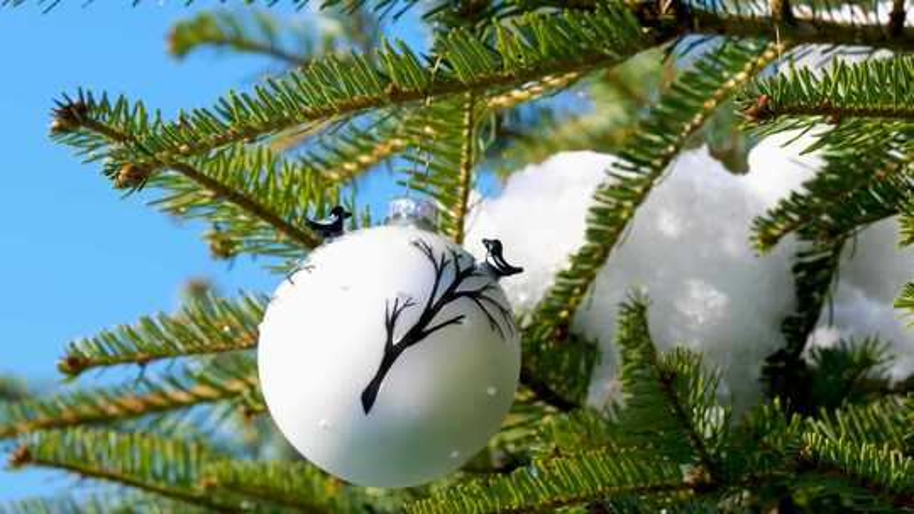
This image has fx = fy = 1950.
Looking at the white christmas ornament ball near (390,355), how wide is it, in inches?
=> Width-wise, the white christmas ornament ball near (390,355) comes in at 3.0 inches.
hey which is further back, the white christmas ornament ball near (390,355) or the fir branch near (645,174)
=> Measured from the camera, the farther of the white christmas ornament ball near (390,355) and the fir branch near (645,174) is the fir branch.
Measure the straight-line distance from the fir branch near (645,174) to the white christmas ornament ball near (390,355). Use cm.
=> As the crow flies, the fir branch near (645,174) to the white christmas ornament ball near (390,355) is 15.3 centimetres.
